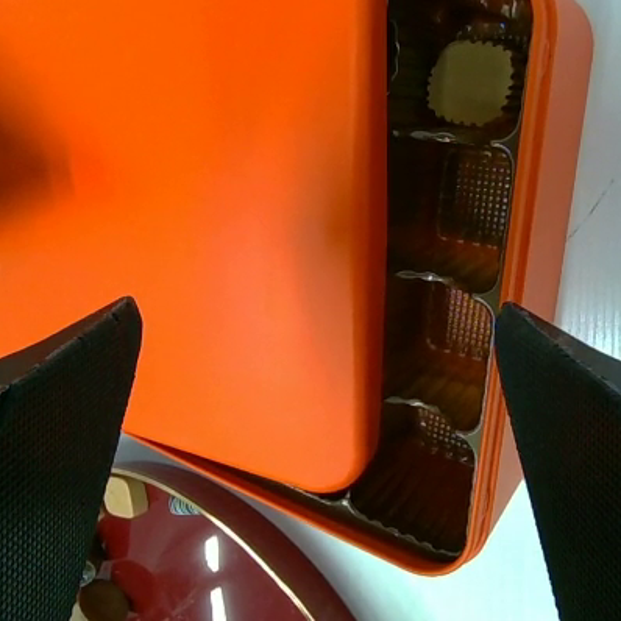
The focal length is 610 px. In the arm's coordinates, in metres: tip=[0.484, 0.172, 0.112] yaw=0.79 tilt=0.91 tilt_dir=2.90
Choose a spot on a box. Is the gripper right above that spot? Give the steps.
Box: at (315, 340)
Where the gripper would land: (372, 299)
Offset right in the picture ≈ -0.017 m
Offset up in the picture ≈ -0.014 m
Picture right, in the arm's axes = (cos(yaw), sin(yaw)) = (cos(0.79), sin(0.79)) = (0.704, 0.710)
Picture up, in the arm's axes = (-sin(yaw), cos(yaw)) = (-0.710, 0.704)
Move = offset right × picture right + offset up × picture up = -0.017 × (0.704, 0.710) + (-0.014) × (-0.710, 0.704) = (-0.002, -0.022) m
New position = tip + move = (0.484, 0.172) + (-0.002, -0.022) = (0.482, 0.150) m
Distance to move = √((-0.002)² + (-0.022)²) = 0.022 m
Lined up (within 0.02 m)? 0.022 ≥ 0.02, so no
